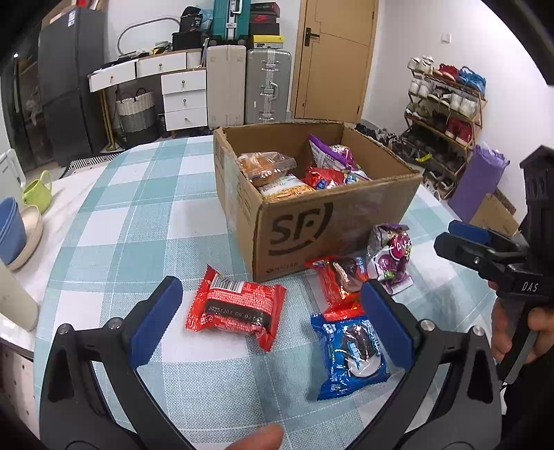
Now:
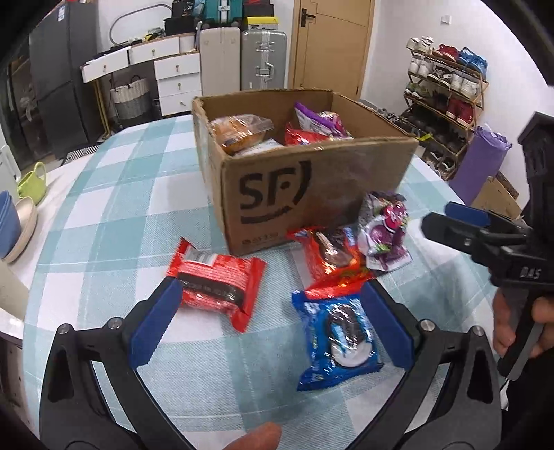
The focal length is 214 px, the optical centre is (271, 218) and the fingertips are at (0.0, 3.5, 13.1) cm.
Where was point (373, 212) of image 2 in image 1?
[381, 243]
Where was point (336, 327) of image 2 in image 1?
[351, 344]
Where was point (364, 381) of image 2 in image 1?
[374, 390]
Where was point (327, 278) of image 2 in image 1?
[342, 302]
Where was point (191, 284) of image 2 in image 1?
[222, 310]
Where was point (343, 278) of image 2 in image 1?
[355, 302]
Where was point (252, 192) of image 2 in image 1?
[282, 230]
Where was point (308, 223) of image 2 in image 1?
[324, 253]
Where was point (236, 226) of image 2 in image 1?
[263, 258]
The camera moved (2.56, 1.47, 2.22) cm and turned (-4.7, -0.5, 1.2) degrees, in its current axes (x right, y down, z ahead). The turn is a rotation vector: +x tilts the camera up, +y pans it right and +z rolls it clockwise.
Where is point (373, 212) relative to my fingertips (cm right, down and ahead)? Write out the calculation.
In image 1: (381, 243)
Lens distortion: too large to triangulate
Estimated depth ≈ 20.1 cm
Right of the camera ≈ 10.4 cm
Down from the camera ≈ -0.7 cm
From the fingertips = (right, down, depth) − fingertips = (10.4, -0.7, 20.1) − (0.0, 3.5, 13.1) = (10.4, -4.2, 7.0) cm
Between the fingers? no
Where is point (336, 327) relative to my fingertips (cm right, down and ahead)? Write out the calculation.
In image 1: (351, 344)
Lens distortion: too large to triangulate
Estimated depth ≈ 14.5 cm
Right of the camera ≈ 5.1 cm
Down from the camera ≈ 8.5 cm
From the fingertips = (right, down, depth) − fingertips = (5.1, 8.5, 14.5) − (0.0, 3.5, 13.1) = (5.1, 5.0, 1.4) cm
Between the fingers? no
